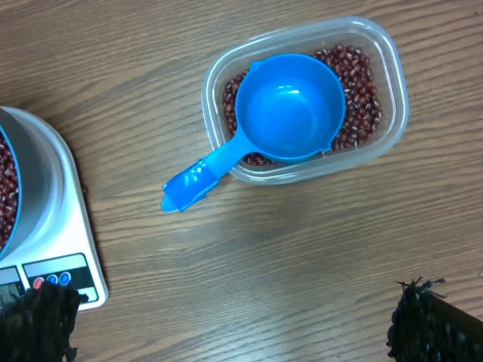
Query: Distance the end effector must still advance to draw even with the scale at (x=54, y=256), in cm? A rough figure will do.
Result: Something like 20 cm.
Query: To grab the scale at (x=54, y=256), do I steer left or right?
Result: Left, judging by the image.
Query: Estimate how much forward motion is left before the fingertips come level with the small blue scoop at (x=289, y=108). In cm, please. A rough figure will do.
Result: 24 cm forward.
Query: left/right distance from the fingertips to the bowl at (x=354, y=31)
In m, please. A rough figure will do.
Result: Should be 0.09 m right.
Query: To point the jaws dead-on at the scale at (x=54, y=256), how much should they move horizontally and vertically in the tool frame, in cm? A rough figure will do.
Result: Move the gripper 19 cm left and 14 cm down.
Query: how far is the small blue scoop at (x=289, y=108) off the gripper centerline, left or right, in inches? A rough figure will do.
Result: From here, 2 in right.
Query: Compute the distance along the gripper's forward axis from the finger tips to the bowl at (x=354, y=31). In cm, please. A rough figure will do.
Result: Close to 22 cm.
